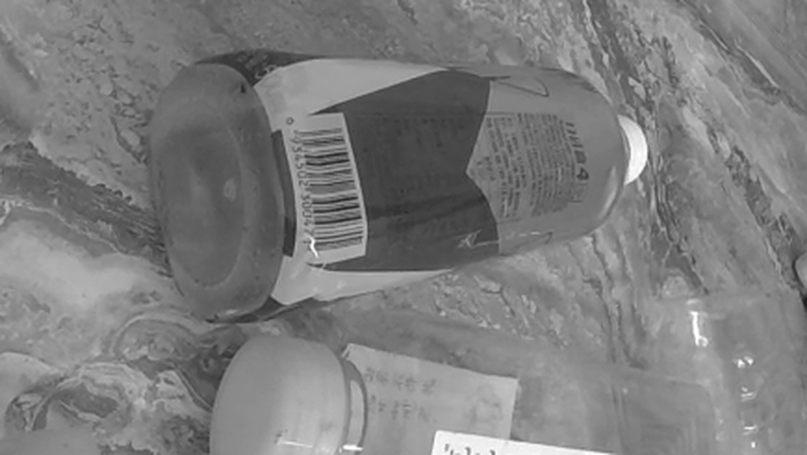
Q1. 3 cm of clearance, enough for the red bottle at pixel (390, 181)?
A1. No.

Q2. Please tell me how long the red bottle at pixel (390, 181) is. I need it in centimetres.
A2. 14.6

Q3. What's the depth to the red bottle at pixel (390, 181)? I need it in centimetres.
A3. 17.4

